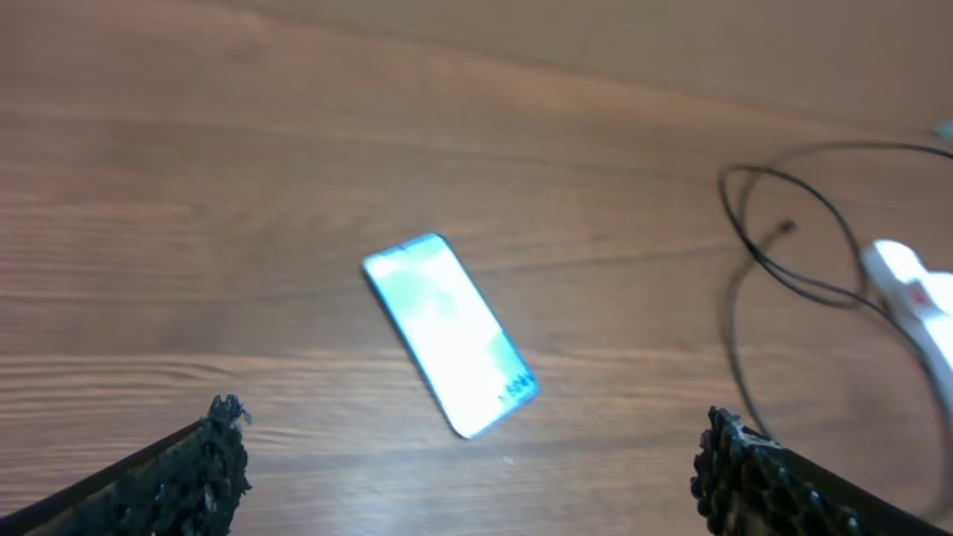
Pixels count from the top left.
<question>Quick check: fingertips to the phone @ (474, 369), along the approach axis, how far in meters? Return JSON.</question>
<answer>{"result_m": 0.225}</answer>
